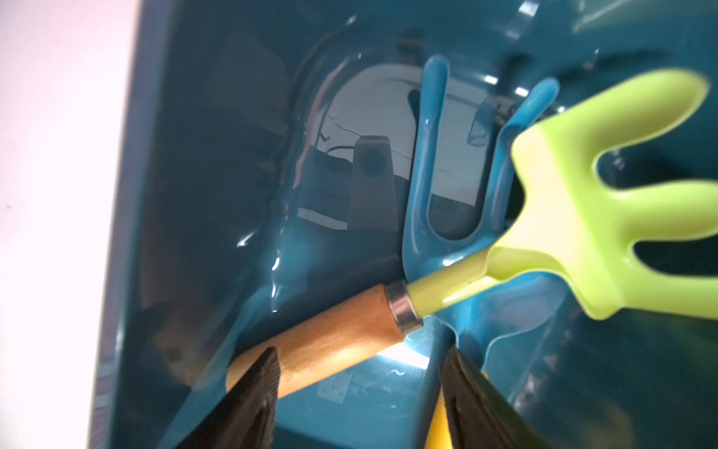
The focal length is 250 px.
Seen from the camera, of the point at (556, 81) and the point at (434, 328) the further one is the point at (434, 328).
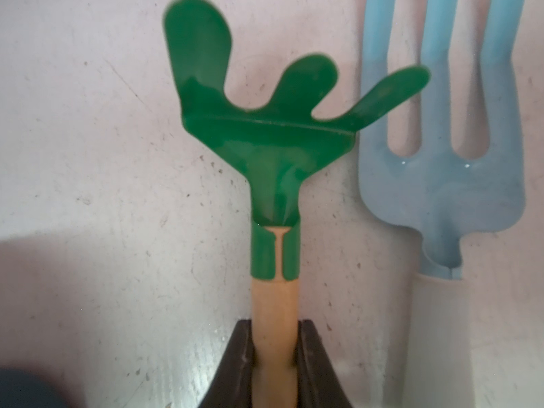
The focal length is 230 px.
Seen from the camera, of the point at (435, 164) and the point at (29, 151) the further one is the point at (29, 151).
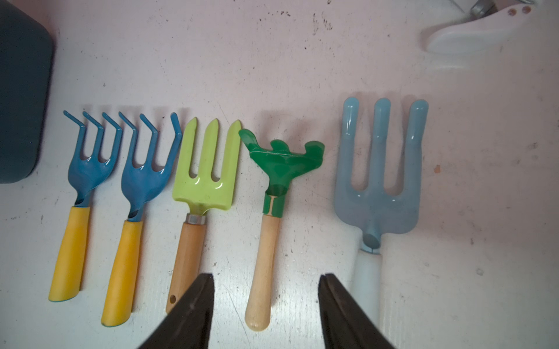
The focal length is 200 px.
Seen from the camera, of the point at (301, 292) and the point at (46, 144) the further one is the point at (46, 144).
